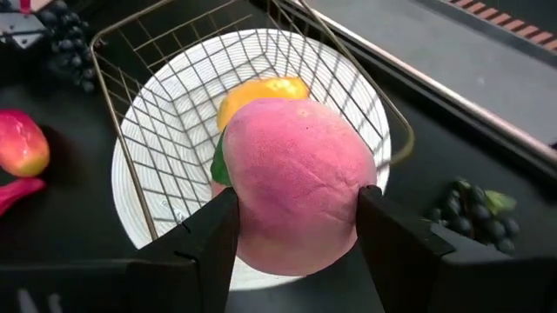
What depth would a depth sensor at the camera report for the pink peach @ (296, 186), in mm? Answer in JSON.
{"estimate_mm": 98}
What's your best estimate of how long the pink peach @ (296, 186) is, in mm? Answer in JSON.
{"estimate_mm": 69}
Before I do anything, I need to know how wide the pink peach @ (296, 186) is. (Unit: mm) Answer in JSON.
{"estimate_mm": 46}
